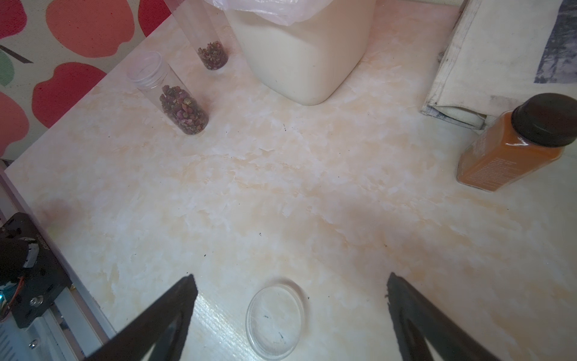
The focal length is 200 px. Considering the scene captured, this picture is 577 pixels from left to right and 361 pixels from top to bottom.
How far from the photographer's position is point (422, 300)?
0.249 feet

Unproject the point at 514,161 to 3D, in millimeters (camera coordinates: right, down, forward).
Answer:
(213, -11, 191)

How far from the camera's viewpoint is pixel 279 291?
244 millimetres

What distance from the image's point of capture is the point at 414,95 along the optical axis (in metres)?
0.318

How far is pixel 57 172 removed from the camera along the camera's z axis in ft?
1.321

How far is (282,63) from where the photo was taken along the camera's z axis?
282mm

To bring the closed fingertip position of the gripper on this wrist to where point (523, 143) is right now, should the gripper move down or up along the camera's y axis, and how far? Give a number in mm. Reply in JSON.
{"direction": "up", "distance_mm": 75}

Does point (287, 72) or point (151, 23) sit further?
point (151, 23)

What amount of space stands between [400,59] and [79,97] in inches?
30.34

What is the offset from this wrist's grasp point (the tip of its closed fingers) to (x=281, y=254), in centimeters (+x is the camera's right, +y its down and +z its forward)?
(-1.1, 4.5, 16.6)

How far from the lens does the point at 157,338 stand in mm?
70

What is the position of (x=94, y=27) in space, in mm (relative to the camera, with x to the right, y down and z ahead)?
(-494, -343, 507)

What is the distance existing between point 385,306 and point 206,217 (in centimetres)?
25.6

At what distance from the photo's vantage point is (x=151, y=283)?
0.278m

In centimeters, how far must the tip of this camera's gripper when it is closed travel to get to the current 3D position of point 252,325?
18.6

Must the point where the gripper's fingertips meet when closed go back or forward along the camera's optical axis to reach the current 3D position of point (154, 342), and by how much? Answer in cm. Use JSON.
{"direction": "back", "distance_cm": 2.6}

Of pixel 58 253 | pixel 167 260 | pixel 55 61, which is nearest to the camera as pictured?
pixel 167 260

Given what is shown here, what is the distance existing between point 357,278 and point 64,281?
0.420 m

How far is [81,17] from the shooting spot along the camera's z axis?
19.02 inches

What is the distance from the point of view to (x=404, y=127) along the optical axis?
300 mm

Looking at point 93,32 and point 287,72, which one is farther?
point 93,32

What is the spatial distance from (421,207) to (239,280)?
24.6cm

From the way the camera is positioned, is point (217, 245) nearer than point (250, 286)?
No

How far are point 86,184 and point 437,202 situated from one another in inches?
22.67

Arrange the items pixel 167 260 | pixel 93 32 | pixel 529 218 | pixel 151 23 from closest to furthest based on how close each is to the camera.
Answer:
pixel 529 218
pixel 167 260
pixel 93 32
pixel 151 23

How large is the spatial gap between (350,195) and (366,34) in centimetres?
24.6

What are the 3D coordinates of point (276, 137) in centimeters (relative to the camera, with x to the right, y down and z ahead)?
(-2.3, -5.8, 33.7)
